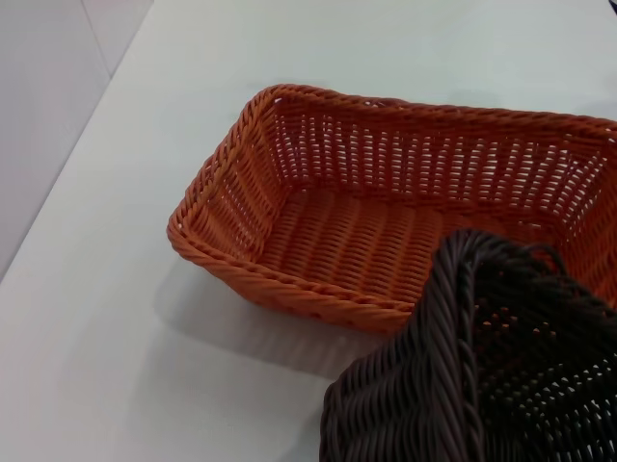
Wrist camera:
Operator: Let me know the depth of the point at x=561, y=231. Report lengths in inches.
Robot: It's about 19.7 inches away.
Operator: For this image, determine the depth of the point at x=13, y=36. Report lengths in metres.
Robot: About 0.518 metres from the camera.
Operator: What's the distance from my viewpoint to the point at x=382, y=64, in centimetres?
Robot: Roughly 69.6 centimetres from the viewpoint.
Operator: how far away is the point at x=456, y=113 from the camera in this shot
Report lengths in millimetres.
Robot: About 477 millimetres.
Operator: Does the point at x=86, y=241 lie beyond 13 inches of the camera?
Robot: yes
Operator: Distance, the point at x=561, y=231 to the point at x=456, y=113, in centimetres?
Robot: Roughly 13.7 centimetres.
